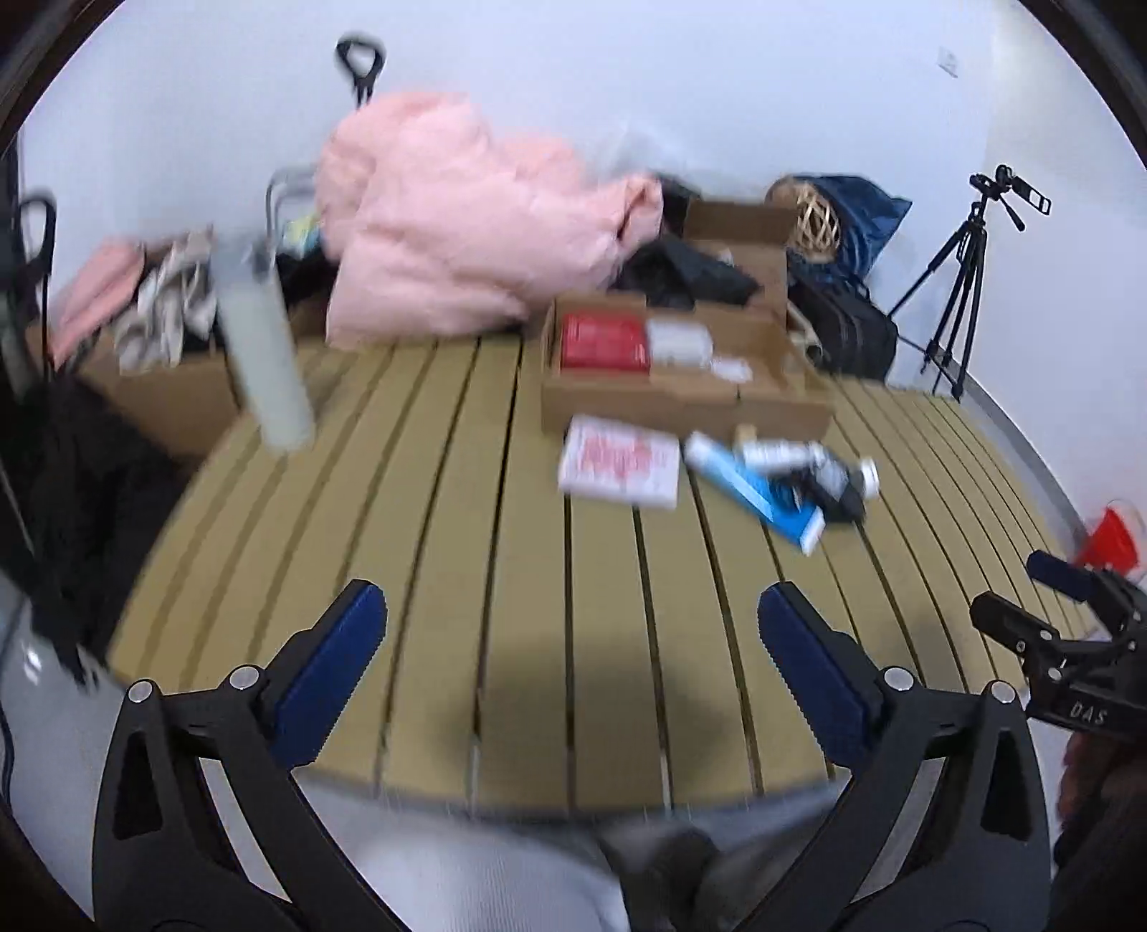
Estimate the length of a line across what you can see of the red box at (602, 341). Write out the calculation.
True size ≈ 9.9 cm
Edge pixels: (562, 340), (647, 343)
Size in the image = √((647 - 562)² + (343 - 340)²) = 85 px
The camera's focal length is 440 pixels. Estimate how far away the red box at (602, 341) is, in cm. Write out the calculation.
Depth = focal length · true size / size in the image = 440 · 9.9 / 85 = 51.2 cm
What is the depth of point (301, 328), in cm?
59.1
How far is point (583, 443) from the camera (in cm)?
39.2
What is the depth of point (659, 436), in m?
0.421
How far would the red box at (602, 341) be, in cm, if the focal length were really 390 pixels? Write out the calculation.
Depth = focal length · true size / size in the image = 390 · 9.9 / 85 = 45.4 cm
